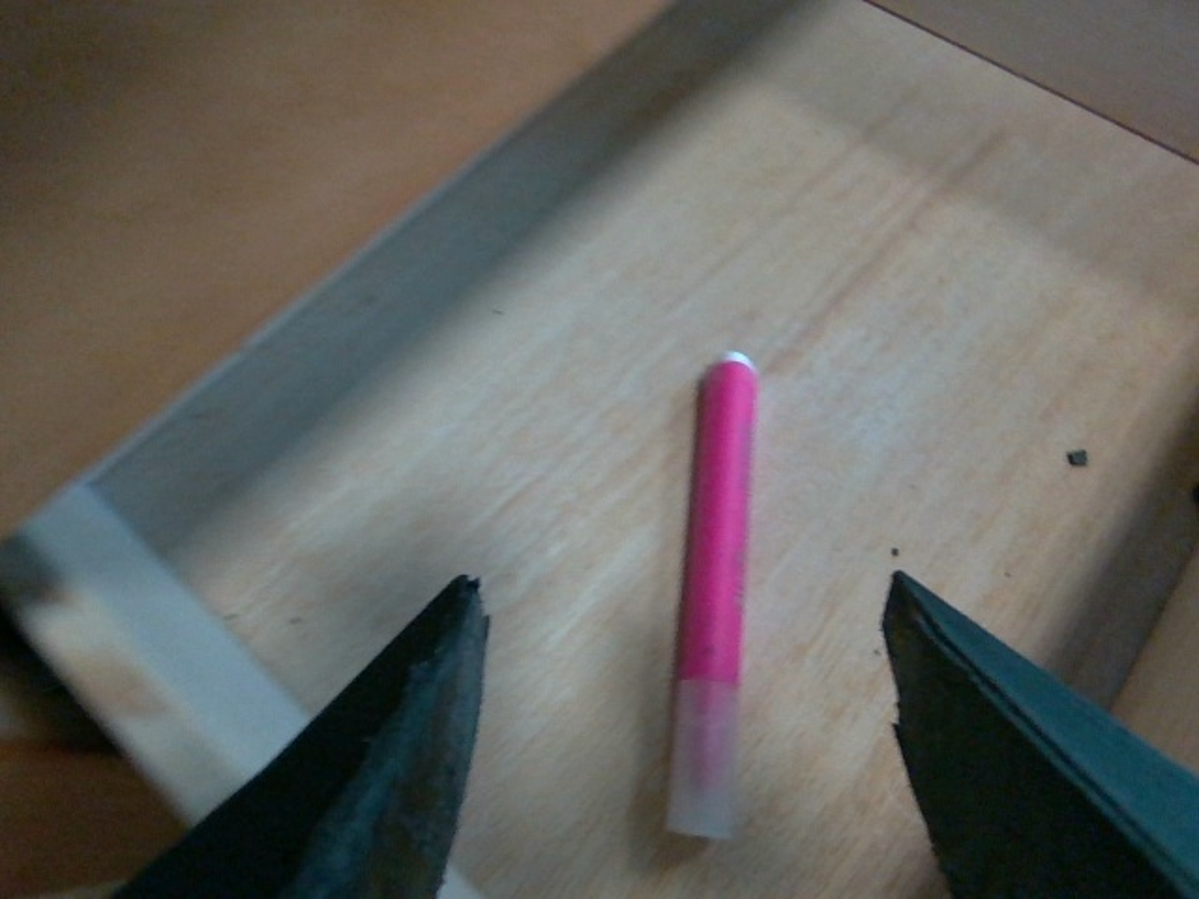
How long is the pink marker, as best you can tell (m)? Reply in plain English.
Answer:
Measured along its longest side, the pink marker is about 0.130 metres.
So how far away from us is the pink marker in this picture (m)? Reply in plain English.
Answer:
The distance between the lens and the pink marker is 0.195 metres.
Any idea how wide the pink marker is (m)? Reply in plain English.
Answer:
A grasp on the pink marker requires a jaw opening of about 0.015 metres.
